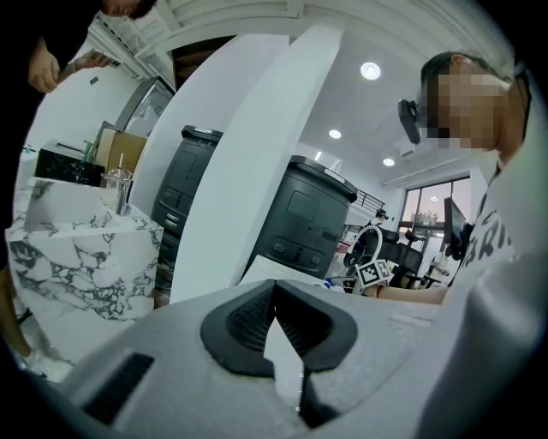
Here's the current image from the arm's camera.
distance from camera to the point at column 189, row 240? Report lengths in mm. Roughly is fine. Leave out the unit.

379

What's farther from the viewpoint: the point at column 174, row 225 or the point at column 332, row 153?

point at column 332, row 153

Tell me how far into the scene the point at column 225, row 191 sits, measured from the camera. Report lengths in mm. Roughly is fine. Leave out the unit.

369

